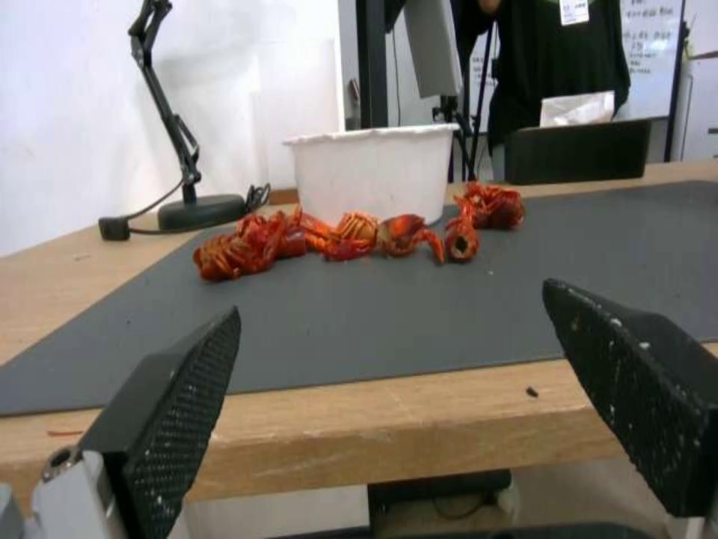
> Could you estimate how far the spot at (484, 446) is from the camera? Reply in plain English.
Maybe 6 inches.
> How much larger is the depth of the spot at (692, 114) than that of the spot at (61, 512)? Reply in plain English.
About 99 inches further away.
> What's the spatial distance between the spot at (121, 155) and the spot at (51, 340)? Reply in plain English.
About 25 inches, straight-line.
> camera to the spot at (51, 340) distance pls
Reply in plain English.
The depth is 10 inches.
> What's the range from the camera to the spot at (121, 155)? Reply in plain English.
The spot at (121, 155) sits about 31 inches away.
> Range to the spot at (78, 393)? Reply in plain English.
8 inches.
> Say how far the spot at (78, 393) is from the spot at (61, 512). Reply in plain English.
About 7 inches apart.
